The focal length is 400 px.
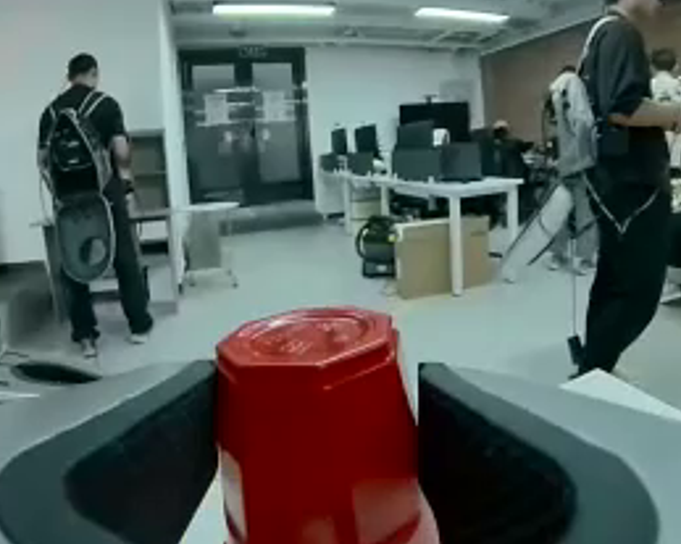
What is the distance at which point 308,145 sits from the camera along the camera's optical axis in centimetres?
490.6

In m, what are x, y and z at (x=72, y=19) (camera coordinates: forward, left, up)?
(2.221, 2.056, 1.816)

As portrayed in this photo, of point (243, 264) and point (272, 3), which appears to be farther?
point (243, 264)

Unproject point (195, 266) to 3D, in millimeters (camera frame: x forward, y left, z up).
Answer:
(3714, 1380, 17)

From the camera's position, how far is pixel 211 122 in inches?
176.27

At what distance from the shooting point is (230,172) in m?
4.735

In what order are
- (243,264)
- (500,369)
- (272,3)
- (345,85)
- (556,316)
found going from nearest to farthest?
(500,369), (556,316), (272,3), (243,264), (345,85)

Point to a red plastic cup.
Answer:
(314,487)

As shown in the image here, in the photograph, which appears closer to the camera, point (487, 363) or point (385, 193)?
point (487, 363)

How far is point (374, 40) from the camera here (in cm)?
453.9

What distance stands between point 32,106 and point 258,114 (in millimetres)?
2766

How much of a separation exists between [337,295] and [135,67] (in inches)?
91.13

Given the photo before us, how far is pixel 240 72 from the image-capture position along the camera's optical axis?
14.394 feet

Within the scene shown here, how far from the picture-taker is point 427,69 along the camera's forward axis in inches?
199.72

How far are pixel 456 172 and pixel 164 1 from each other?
9.374 feet

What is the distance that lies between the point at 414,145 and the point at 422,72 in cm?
282.4

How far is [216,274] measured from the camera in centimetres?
350.3

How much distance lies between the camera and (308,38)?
14.126 ft
